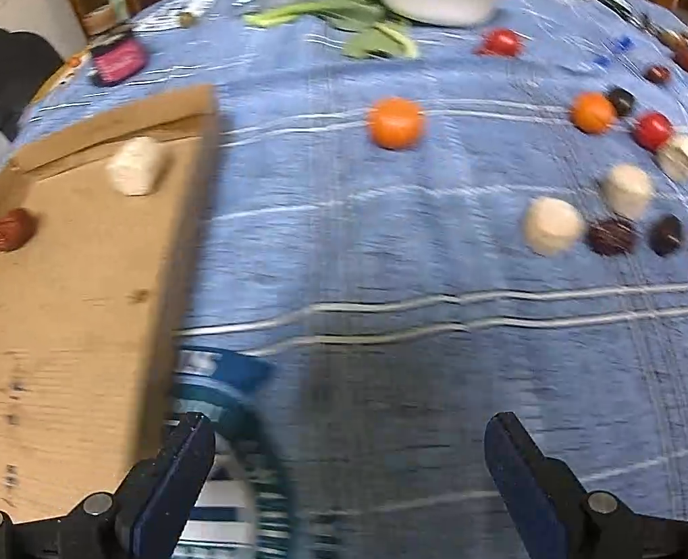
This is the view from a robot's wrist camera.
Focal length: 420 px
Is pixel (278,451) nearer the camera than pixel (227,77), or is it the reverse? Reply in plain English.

Pixel (278,451) is closer to the camera.

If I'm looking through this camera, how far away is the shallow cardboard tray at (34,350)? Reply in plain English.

Looks like 187 mm.

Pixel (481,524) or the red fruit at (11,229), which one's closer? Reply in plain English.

Looks like pixel (481,524).

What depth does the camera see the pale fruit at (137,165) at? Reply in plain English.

Somewhere near 225 mm.

